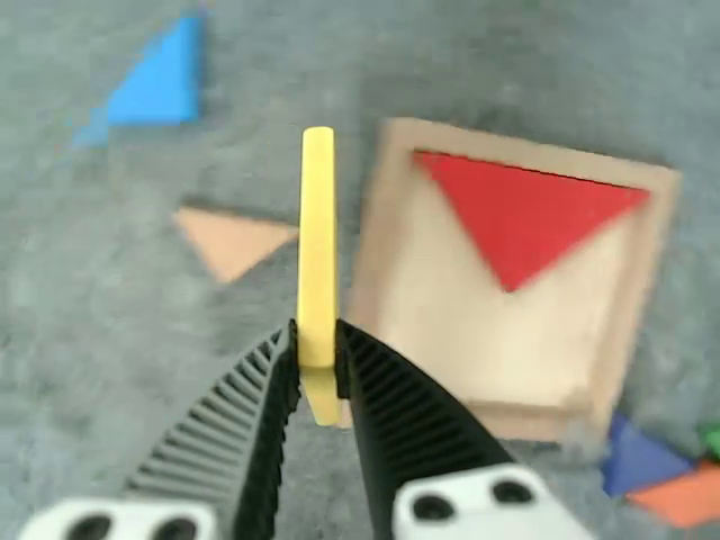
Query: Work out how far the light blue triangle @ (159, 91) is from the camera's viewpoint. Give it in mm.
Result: 176
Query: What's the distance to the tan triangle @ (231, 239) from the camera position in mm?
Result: 185
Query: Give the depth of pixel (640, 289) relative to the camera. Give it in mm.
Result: 200
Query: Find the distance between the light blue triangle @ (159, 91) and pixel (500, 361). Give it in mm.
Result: 162
